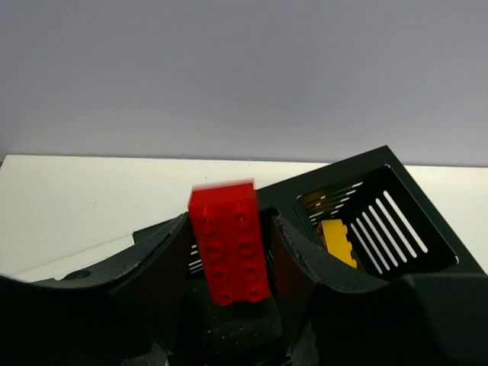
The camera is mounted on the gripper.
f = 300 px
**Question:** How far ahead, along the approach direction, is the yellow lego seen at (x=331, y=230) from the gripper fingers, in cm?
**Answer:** About 5.5 cm

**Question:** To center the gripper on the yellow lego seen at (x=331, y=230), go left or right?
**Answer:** Right

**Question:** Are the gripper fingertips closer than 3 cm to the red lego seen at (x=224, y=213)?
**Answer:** Yep

